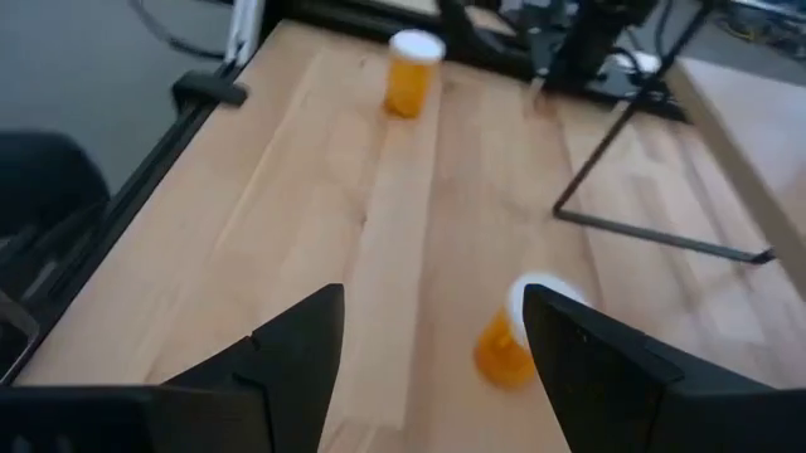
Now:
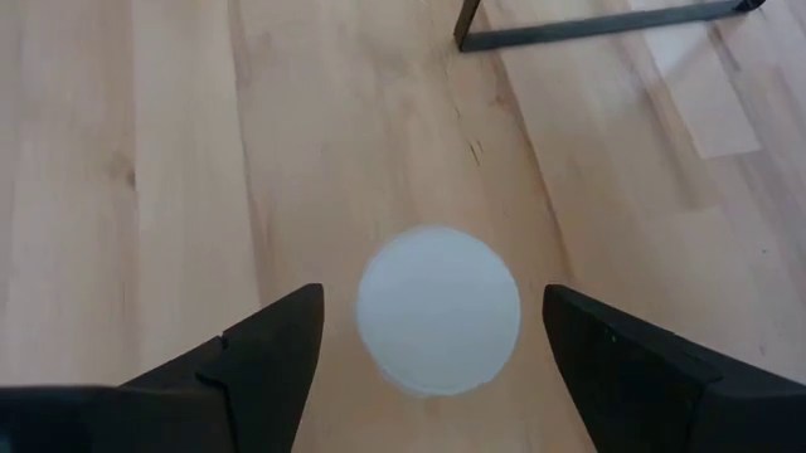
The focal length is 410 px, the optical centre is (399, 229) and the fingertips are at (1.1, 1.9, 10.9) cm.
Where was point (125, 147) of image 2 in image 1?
[363, 205]
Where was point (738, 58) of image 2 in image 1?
[754, 286]
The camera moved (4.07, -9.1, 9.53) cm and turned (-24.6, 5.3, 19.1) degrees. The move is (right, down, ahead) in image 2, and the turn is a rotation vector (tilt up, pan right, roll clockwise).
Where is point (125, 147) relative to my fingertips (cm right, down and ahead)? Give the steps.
Same point in image 1: (363, 205)
Lens distortion: small
With the camera's turn undone = (363, 205) rotated by (24.6, -5.3, -19.1) degrees = (279, 36)
Shift in x = 279 - 125 = 154 px
Pixels from centre = 279 - 399 = -120 px
Depth = (focal length * move right - pixels from centre * move ahead) / shift = (410 * 4.07 - (-120) * 9.53) / 154 = (1668.7 - (-1143.6)) / 154 = 2812.3 / 154 = 18.3 cm
Right of the camera ~ -12.4 cm
Down from the camera ~ -3.7 cm
From the fingertips = (right, down, depth) - fingertips = (-12.4, -3.7, 18.3) - (1.1, 1.9, 10.9) = (-13.5, -5.6, 7.4) cm
Between the fingers? no
